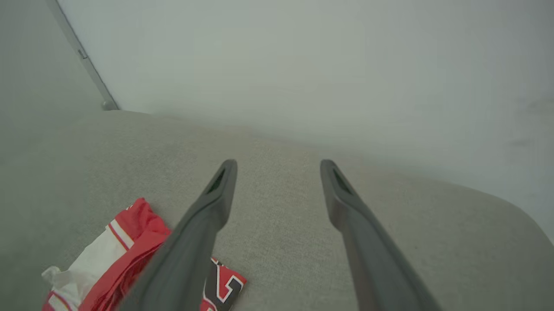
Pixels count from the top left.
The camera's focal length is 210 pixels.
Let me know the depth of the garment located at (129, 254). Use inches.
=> Looks like 9.8 in.
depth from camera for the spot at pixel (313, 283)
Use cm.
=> It's about 26.0 cm away.
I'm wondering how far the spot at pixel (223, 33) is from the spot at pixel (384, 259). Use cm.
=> Estimated: 61.1 cm.
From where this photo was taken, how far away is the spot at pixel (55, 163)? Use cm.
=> The spot at pixel (55, 163) sits about 45.0 cm away.
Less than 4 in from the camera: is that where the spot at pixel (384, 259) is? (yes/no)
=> yes
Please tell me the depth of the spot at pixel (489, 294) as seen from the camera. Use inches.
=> I'd say 9.6 in.
